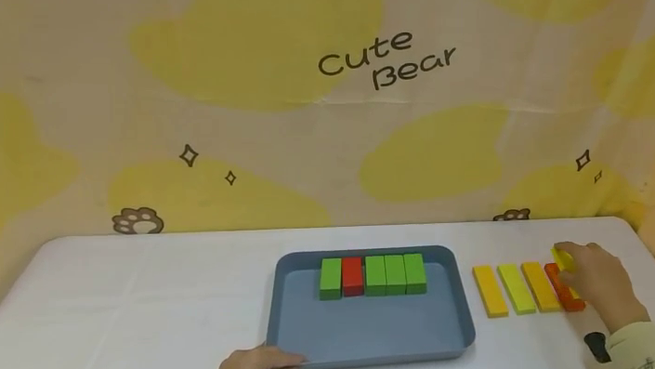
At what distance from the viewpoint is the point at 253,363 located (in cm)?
52.0

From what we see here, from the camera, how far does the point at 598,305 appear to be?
0.50 metres

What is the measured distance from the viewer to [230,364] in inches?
20.87

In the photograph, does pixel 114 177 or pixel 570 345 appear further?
pixel 114 177

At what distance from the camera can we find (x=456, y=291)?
2.097 ft

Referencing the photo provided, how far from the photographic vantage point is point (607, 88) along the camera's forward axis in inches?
24.13

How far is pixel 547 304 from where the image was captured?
0.63 meters

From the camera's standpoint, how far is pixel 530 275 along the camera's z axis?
667mm

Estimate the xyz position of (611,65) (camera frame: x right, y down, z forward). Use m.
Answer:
(0.426, -0.198, 0.586)

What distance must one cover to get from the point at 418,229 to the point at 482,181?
144 millimetres

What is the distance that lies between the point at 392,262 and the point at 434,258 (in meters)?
0.07

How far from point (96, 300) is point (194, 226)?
168 millimetres

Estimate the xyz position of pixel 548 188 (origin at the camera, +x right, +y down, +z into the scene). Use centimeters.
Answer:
(39.1, 0.9, 72.7)

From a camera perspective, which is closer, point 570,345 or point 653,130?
point 570,345

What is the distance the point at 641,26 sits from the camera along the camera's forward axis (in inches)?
21.43

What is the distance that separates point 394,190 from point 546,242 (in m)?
0.29

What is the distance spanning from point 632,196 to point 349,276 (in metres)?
0.56

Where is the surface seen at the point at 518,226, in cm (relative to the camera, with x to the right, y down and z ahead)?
(34.7, 8.7, 75.7)

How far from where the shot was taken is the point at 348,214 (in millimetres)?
767

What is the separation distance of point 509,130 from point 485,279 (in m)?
0.26
